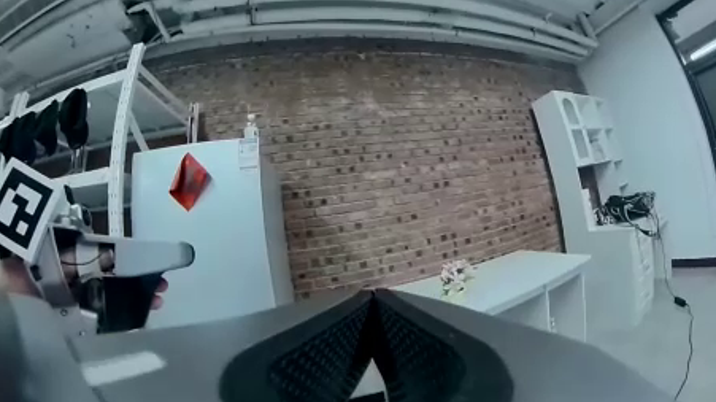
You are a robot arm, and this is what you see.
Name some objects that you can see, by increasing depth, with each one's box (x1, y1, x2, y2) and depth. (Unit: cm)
white refrigerator: [132, 140, 294, 329]; 70.6 cm
white cabinet: [394, 251, 589, 342]; 93.8 cm

